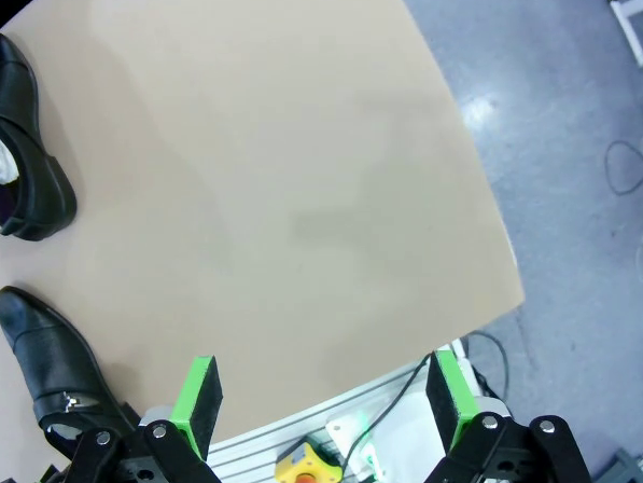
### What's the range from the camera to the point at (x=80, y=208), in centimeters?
36.4 cm.

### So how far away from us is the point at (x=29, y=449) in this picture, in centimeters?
41.0 cm.

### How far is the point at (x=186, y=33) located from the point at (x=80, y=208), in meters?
0.214 m.

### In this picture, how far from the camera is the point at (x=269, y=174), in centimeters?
37.2 cm.

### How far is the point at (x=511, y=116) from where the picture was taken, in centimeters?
125.4 cm.

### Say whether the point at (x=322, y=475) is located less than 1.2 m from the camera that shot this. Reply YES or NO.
YES.

